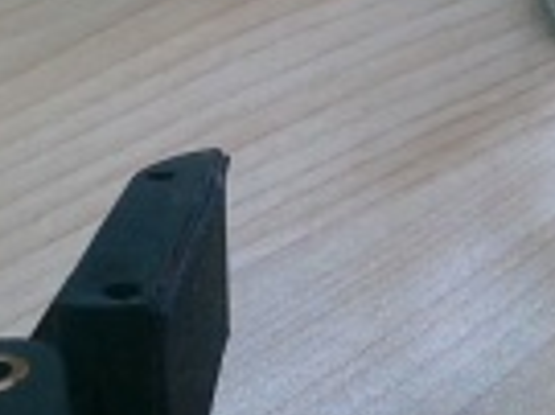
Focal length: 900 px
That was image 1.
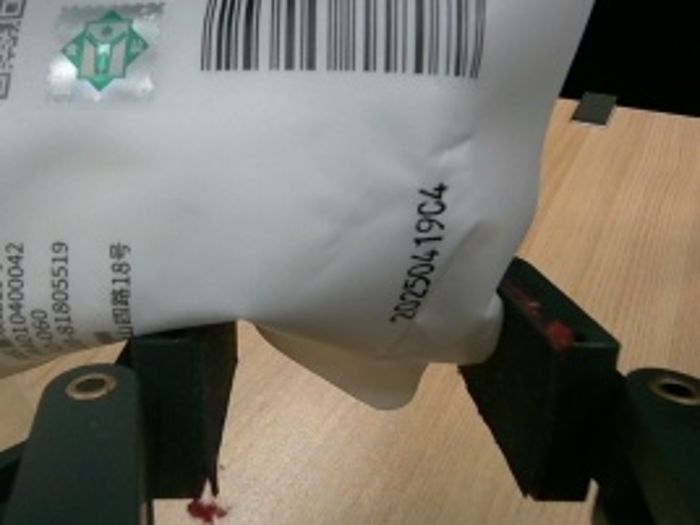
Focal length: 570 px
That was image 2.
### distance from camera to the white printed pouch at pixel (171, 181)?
60 mm.

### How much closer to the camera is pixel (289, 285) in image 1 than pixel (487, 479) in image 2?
27 mm.

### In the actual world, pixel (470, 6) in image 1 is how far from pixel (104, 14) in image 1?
81 mm.

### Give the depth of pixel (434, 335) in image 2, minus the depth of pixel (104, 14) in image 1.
-120 mm.

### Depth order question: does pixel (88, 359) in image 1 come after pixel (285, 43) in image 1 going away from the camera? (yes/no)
No.

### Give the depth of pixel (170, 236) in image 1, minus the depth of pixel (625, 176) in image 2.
-235 mm.

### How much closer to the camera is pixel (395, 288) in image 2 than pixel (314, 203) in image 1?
94 mm.

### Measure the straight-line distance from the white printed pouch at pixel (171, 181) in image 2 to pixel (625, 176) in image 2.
308 mm.

